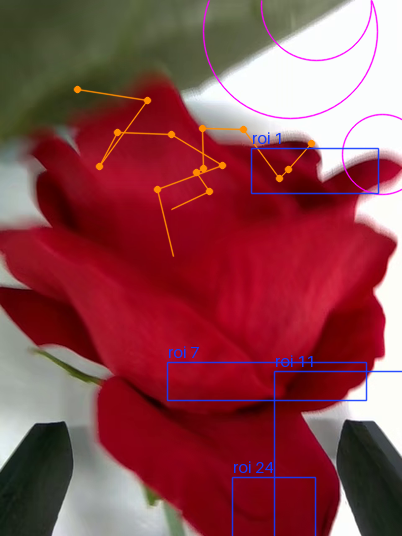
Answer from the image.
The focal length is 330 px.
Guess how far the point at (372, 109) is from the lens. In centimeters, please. 11.2
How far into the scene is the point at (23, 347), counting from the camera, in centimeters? 11.0
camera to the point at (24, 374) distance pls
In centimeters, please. 10.9
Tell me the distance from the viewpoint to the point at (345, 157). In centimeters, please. 11.1
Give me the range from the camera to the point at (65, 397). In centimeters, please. 10.8
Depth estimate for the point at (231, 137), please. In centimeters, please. 11.4
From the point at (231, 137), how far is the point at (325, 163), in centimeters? 3.3
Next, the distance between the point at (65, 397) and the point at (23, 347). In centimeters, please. 2.2
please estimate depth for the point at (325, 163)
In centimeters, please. 11.1
